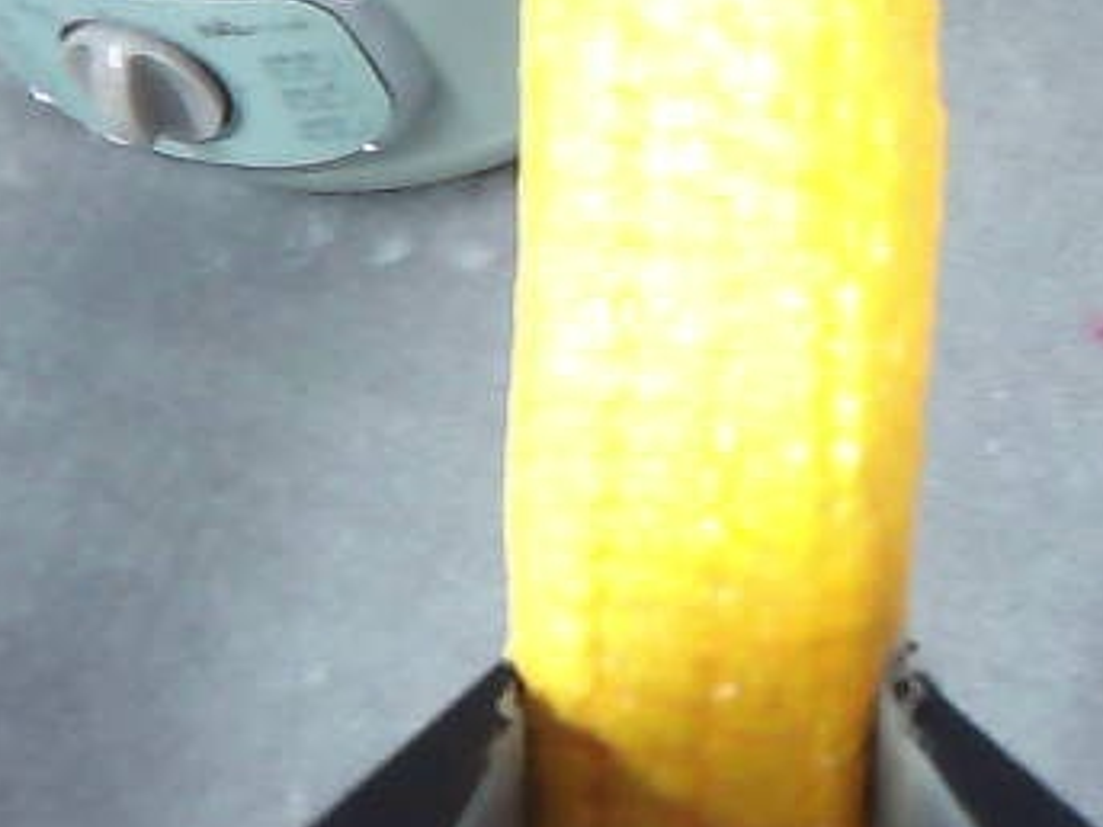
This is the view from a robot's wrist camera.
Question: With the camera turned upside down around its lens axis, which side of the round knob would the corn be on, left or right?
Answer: Left.

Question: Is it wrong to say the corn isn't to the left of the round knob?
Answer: No.

